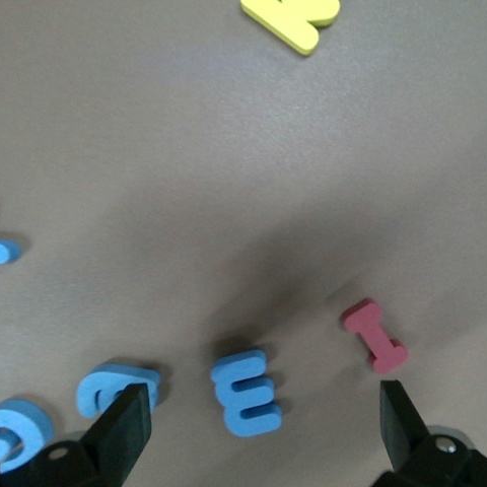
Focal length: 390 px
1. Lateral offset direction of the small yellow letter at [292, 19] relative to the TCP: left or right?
That's right.
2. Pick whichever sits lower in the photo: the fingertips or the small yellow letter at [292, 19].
In the photo, the fingertips appear lower than the small yellow letter at [292, 19].
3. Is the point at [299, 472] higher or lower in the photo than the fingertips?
The point at [299, 472] is lower in the photo.
